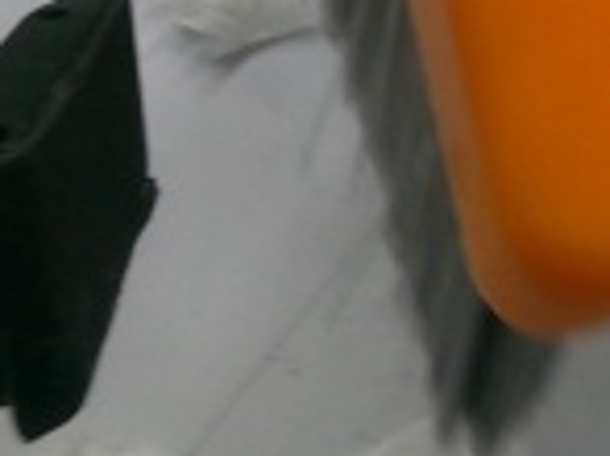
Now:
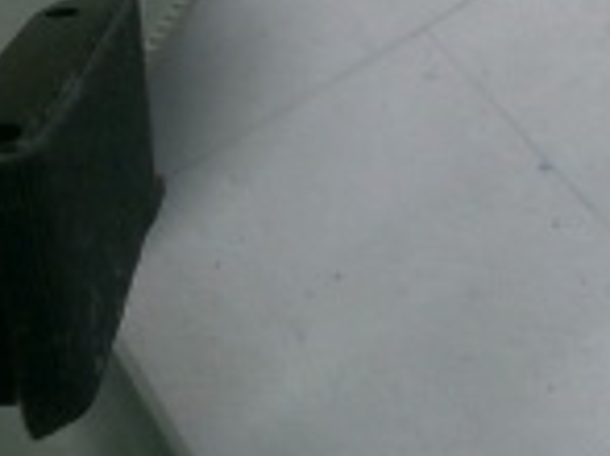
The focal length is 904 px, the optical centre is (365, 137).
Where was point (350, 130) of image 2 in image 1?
out of view
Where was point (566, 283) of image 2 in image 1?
out of view
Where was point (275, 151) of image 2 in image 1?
out of view
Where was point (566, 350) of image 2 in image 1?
out of view
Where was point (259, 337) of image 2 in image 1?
out of view
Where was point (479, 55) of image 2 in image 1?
out of view
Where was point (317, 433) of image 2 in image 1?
out of view
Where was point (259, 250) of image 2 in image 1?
out of view
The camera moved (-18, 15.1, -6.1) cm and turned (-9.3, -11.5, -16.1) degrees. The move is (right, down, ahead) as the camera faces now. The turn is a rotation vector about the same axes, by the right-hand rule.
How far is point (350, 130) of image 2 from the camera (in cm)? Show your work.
Match in image 1: out of view, so can't triangulate
Depth: about 18.9 cm
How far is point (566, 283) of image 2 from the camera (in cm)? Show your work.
Match in image 1: out of view, so can't triangulate
Depth: about 17.1 cm
